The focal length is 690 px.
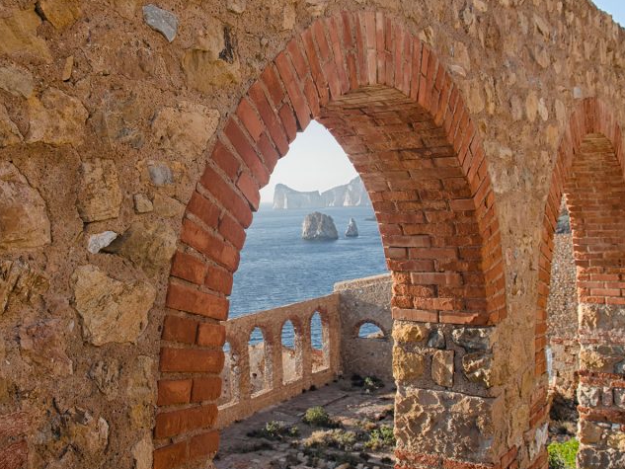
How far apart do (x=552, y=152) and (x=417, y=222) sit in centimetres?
139

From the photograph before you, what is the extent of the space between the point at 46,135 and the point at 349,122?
1.94 meters

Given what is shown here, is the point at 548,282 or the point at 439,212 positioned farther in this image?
the point at 548,282

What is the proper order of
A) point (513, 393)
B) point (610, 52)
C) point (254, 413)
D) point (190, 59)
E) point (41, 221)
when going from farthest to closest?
point (254, 413) → point (610, 52) → point (513, 393) → point (190, 59) → point (41, 221)

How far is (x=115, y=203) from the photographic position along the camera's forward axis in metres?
1.75

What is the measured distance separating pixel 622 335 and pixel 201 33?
5.90 meters

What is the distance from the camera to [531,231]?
4361mm

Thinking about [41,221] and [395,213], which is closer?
[41,221]

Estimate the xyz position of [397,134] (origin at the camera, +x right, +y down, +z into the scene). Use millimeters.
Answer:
(409, -484, 3349)

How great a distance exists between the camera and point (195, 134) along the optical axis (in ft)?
6.43

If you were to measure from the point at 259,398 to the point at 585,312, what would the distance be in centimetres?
1716

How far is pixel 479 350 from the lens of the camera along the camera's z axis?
382 cm

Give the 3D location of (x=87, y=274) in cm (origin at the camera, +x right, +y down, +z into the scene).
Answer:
(-57, 10, 170)

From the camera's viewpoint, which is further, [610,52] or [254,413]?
[254,413]

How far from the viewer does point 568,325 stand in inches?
774

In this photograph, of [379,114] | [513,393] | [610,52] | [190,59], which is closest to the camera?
[190,59]

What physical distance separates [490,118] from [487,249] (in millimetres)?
704

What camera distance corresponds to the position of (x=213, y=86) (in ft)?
6.70

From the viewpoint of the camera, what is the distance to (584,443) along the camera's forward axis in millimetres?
6991

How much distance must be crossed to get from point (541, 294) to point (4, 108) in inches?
150

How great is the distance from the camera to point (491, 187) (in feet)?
12.2

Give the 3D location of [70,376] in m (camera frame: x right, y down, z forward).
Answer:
(-0.59, 0.35, 1.66)

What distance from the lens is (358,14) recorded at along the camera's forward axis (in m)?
2.70
